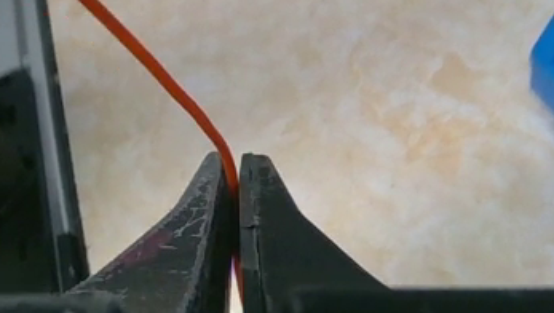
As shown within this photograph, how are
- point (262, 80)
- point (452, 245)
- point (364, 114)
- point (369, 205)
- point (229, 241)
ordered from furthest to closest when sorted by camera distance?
point (262, 80), point (364, 114), point (369, 205), point (452, 245), point (229, 241)

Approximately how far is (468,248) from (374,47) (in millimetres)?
147

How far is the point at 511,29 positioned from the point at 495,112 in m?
0.062

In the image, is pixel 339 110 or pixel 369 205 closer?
pixel 369 205

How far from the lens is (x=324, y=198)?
39.4 cm

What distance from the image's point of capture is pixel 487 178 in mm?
374

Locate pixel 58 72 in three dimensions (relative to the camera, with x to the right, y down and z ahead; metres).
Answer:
(-0.163, -0.063, 0.508)

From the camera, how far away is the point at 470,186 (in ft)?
1.229

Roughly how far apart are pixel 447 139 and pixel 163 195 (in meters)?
0.171

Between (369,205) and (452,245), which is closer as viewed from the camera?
(452,245)

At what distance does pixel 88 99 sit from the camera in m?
0.485

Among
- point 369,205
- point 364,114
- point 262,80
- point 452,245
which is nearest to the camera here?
point 452,245

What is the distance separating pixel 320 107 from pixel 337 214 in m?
0.074

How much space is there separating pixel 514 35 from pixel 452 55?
3.9 cm

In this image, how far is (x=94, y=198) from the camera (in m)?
0.438

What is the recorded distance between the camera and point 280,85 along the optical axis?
445 mm

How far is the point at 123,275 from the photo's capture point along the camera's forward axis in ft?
0.276

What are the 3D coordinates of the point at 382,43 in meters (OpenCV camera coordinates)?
(0.068, -0.073, 0.440)

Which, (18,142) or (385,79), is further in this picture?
(18,142)

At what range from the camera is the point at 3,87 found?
1.643ft

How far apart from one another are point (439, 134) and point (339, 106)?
2.54 inches

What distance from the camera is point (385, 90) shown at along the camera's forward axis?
1.382 ft

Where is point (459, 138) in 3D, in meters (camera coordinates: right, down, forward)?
(0.102, -0.011, 0.390)
